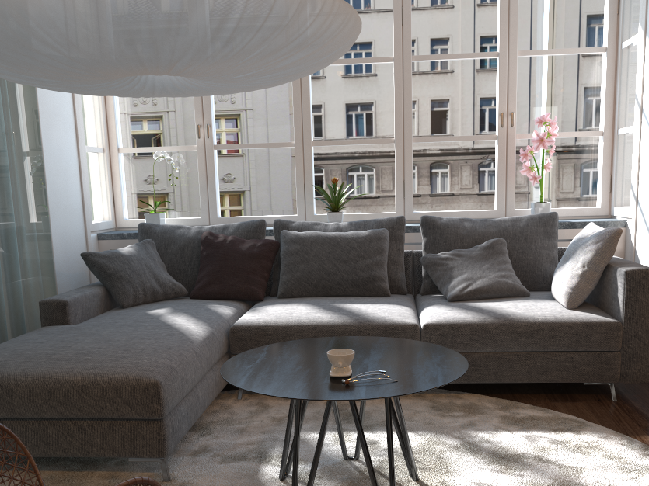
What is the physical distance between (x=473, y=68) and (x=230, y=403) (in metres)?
56.3

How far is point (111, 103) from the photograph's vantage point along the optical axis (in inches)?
194

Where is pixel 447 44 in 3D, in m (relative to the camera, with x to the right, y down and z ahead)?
(9.86, -15.83, 56.96)

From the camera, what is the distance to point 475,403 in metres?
3.30

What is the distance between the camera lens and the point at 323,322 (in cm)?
340

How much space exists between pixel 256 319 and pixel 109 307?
0.99 m

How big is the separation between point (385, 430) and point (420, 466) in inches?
16.2

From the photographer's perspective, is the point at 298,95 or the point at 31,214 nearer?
the point at 31,214

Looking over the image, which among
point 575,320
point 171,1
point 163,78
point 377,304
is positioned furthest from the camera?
point 377,304

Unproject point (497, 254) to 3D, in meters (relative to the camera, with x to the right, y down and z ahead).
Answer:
(1.00, 0.07, 3.97)

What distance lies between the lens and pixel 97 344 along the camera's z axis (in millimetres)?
2902

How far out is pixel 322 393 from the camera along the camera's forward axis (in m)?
2.00

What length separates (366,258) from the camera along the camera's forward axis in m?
4.02

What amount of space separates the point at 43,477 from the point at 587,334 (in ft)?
8.10

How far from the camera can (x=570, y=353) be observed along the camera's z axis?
3.27 m

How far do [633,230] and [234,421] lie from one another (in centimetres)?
270

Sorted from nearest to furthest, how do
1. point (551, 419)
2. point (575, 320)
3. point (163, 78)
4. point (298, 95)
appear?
point (163, 78) → point (551, 419) → point (575, 320) → point (298, 95)

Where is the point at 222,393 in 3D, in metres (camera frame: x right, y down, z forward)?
(-0.54, 0.80, 3.59)

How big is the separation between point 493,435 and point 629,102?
25608mm

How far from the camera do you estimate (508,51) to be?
183 inches

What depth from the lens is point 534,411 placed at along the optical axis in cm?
315

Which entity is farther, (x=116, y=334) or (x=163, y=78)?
(x=116, y=334)

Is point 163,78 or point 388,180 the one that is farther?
point 388,180
